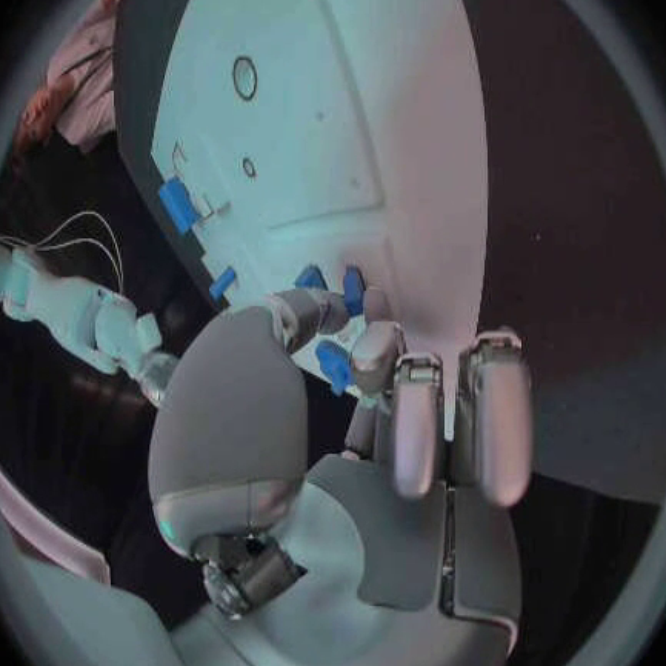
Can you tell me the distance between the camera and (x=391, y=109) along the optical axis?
0.065 metres

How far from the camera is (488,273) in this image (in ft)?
0.276

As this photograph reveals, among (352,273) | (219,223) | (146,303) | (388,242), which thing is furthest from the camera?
(146,303)

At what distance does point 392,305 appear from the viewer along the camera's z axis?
5.29 inches

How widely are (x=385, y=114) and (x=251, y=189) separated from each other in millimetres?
107

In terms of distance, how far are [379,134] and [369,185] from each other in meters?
0.020

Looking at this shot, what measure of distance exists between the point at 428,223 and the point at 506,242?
38mm

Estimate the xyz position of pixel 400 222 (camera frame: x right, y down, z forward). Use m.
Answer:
(0.034, -0.045, 0.097)

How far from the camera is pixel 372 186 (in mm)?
89

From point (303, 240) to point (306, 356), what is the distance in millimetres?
190

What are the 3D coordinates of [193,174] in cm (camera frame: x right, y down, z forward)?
(-12.8, -11.6, 14.5)

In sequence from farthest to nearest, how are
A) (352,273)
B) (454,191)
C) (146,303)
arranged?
1. (146,303)
2. (352,273)
3. (454,191)

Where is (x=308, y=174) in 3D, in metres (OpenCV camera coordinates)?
(-0.014, -0.069, 0.102)

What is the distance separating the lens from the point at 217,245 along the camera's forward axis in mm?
249

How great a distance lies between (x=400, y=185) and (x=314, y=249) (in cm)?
7.4

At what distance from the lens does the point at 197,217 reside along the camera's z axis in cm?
22.3

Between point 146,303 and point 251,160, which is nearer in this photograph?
point 251,160

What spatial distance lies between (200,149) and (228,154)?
0.046 m

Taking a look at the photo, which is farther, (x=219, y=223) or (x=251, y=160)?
(x=219, y=223)

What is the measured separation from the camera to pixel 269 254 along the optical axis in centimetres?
18.6

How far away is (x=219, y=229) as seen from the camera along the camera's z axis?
22.1cm

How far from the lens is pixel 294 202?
120 millimetres

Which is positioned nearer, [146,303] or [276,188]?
[276,188]
